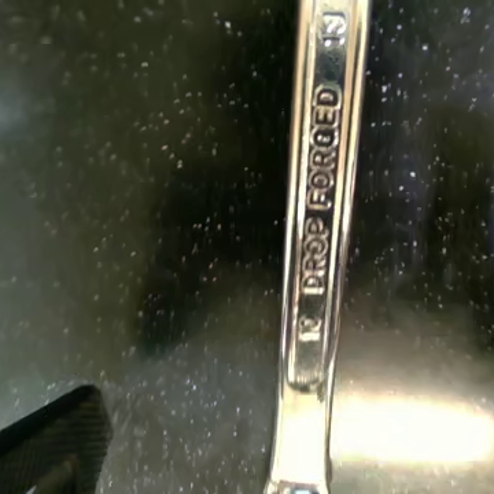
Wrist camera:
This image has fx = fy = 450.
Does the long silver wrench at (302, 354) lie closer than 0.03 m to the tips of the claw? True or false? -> True.
